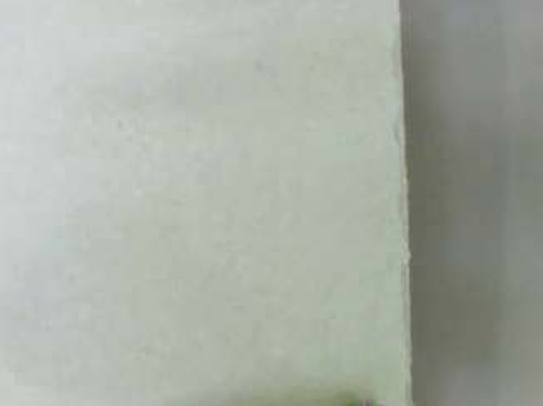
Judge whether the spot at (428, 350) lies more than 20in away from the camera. No.
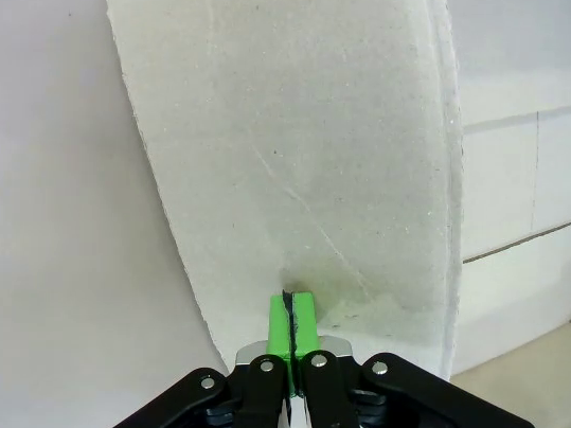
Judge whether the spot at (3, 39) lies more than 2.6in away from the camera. Yes.
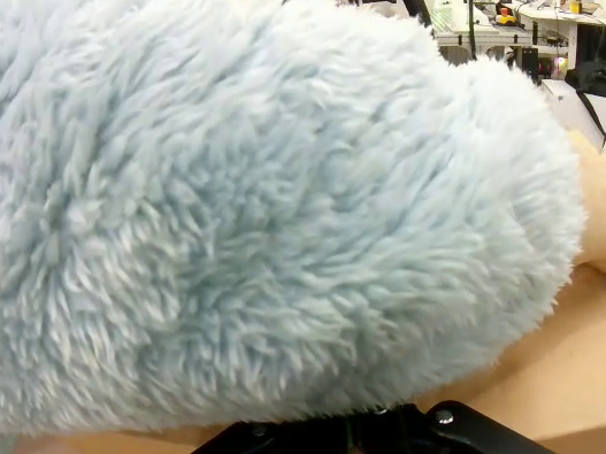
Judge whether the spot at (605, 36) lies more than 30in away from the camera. Yes.
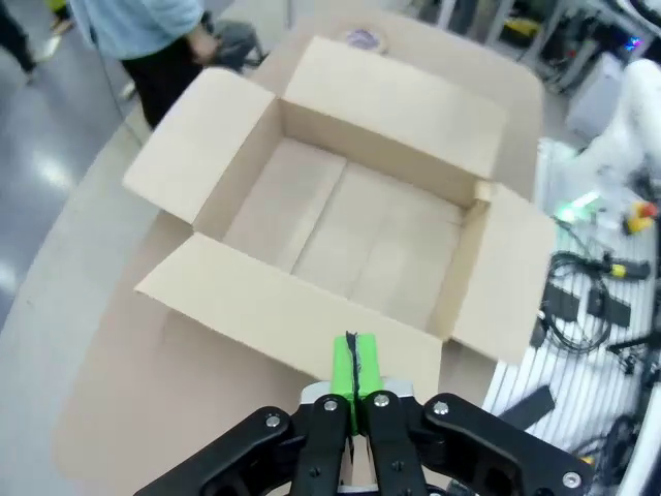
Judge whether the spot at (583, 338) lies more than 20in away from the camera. Yes.
